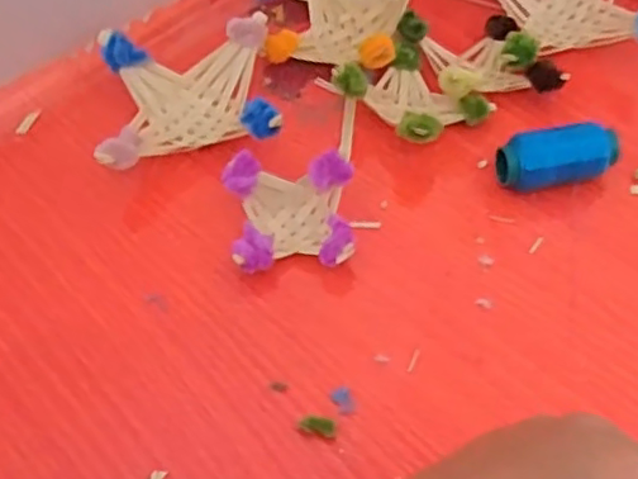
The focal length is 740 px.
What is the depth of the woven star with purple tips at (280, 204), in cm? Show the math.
Edges: (222, 174), (352, 174)
Real size: about 5.9 cm
Size in the image = 352 - 222 = 130 px
Depth = focal length * real size / size in the image = 740 * 5.9 / 130 = 33.6 cm
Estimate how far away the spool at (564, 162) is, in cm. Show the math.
Edges: (495, 168), (619, 144)
Real size: about 6.0 cm
Size in the image = sqrt((619 - 495)^2 + (168 - 144)^2) = 126 px
Depth = focal length * real size / size in the image = 740 * 6.0 / 126 = 35.2 cm
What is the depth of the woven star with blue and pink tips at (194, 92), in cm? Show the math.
Edges: (99, 38), (266, 38)
Real size: about 8.3 cm
Size in the image = 266 - 99 = 167 px
Depth = focal length * real size / size in the image = 740 * 8.3 / 167 = 36.8 cm
